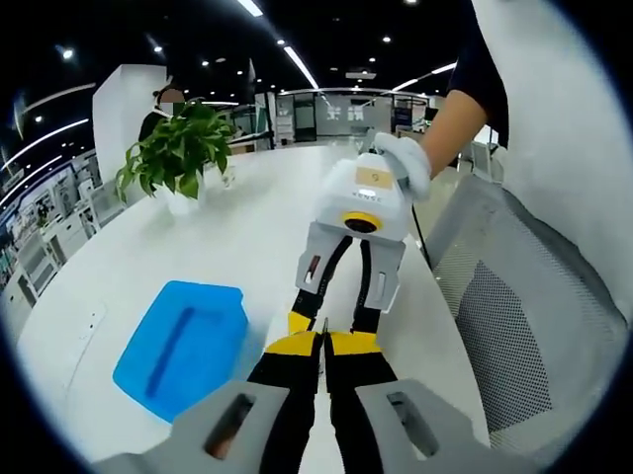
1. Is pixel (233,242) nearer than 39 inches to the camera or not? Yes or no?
Yes.
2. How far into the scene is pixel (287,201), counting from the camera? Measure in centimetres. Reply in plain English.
Pixel (287,201) has a depth from the camera of 56.8 centimetres.
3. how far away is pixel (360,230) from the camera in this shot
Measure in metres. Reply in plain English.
From the lens, pixel (360,230) is about 0.149 metres away.
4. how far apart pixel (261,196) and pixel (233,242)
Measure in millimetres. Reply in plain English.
The 3D distance between pixel (261,196) and pixel (233,242) comes to 263 millimetres.
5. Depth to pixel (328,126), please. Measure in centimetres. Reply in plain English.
Pixel (328,126) lies at roughly 532.9 centimetres from the camera.
